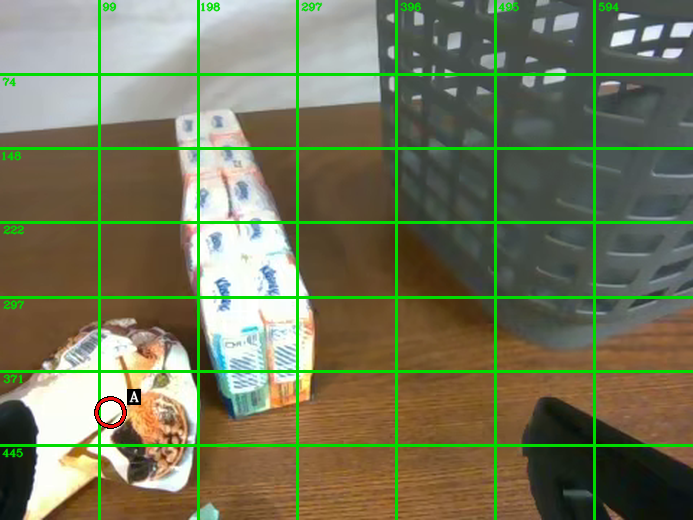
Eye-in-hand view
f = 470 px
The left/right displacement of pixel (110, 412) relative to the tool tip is 9 cm to the left.
